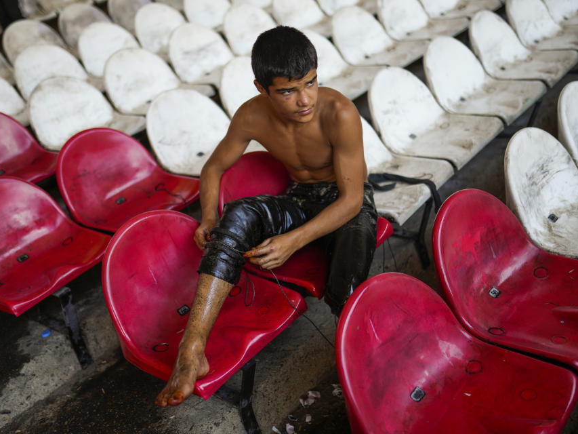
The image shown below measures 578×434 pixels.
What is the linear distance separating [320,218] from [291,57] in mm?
587

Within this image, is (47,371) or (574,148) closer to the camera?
(47,371)

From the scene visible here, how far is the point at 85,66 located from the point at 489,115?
351 cm

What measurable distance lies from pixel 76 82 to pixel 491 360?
3288 millimetres

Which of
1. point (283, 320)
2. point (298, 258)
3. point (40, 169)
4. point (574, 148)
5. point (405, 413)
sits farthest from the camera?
point (40, 169)

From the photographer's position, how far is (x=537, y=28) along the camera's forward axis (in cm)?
467

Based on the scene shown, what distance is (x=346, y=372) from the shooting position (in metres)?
1.20

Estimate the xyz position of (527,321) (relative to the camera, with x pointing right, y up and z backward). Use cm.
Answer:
(80, -35, -164)

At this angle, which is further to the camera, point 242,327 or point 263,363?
point 263,363

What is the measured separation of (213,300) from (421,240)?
147 centimetres

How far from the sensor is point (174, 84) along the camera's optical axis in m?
4.03

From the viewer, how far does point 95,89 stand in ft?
11.8

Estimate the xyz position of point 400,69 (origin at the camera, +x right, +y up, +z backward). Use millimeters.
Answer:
(736, 977, -3230)

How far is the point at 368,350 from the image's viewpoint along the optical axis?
130 cm

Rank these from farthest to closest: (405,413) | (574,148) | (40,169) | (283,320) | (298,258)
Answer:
(40,169) > (574,148) > (298,258) > (283,320) > (405,413)

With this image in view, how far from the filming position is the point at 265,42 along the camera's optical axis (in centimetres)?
169

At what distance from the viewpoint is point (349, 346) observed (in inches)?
49.0

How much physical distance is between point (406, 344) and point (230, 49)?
3.80 meters

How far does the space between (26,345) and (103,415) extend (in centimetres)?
67

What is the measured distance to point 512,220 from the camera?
6.17 ft

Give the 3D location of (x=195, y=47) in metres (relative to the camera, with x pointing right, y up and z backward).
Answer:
(-0.83, 1.50, -4.27)

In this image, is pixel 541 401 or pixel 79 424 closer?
pixel 541 401

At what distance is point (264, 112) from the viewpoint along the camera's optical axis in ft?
6.59
